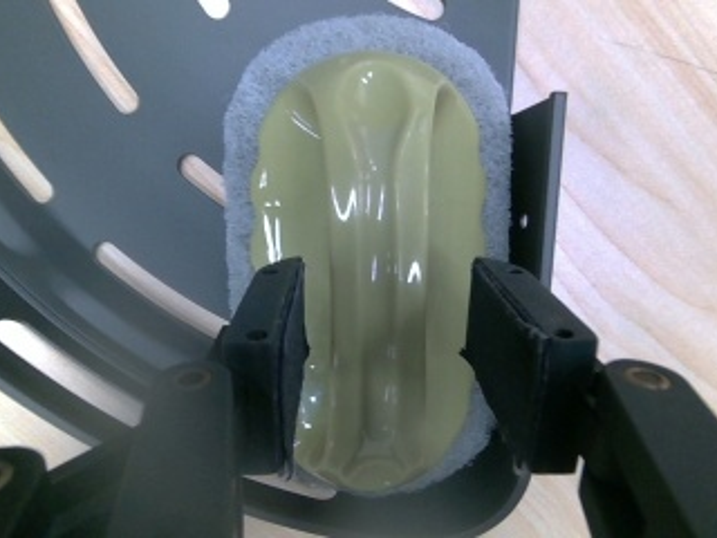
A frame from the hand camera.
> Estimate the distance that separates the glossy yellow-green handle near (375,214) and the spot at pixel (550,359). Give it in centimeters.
I'd say 4.3cm.
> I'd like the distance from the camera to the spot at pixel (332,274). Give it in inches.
4.0in or so.
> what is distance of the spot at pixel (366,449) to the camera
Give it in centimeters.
About 10.3cm from the camera.
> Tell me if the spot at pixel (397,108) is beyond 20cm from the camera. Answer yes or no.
No.
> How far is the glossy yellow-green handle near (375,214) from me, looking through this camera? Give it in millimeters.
About 97mm from the camera.
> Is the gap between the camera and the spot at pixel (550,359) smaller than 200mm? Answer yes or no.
Yes.
